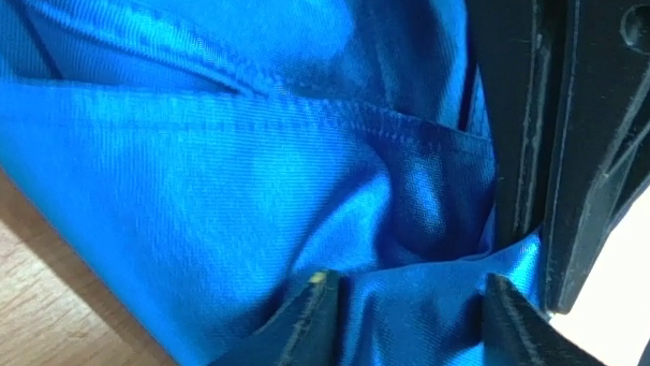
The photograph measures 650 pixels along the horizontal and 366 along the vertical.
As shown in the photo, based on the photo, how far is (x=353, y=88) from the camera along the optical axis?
17.5 cm

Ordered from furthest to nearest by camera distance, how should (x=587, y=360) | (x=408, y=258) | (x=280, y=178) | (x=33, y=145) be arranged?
1. (x=408, y=258)
2. (x=280, y=178)
3. (x=33, y=145)
4. (x=587, y=360)

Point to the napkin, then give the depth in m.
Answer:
(204,24), 0.154 m

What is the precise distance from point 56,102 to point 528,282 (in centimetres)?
10.4

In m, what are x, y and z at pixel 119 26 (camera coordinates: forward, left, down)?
(0.129, 0.035, -0.027)

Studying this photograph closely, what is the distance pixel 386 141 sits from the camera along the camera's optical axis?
0.167 m

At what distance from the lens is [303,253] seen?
0.462 ft

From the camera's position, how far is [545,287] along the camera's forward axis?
0.162 m

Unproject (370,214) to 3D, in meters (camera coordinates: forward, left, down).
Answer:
(0.155, -0.011, 0.007)

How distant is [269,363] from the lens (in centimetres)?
9.6

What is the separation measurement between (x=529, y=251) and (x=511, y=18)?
0.053 m

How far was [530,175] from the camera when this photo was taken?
0.151 metres

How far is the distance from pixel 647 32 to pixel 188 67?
3.39 inches

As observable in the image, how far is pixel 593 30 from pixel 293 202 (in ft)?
0.217

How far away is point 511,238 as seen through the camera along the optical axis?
16.0cm

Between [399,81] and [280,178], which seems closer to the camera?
[280,178]

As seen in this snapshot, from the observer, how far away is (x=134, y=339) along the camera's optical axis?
0.138 metres

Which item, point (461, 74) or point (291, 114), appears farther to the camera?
point (461, 74)
